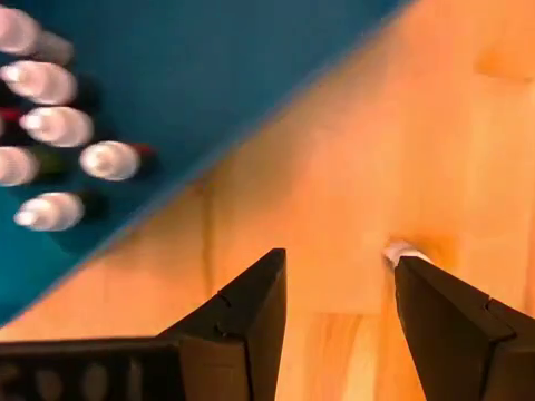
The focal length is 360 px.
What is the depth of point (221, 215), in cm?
20.1
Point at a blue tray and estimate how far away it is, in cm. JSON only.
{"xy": [196, 62], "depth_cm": 19.0}
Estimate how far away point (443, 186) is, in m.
0.21
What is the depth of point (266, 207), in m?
0.20
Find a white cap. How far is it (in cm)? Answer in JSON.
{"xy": [58, 126], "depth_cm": 15.2}
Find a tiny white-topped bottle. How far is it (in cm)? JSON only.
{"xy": [54, 212], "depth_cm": 15.5}
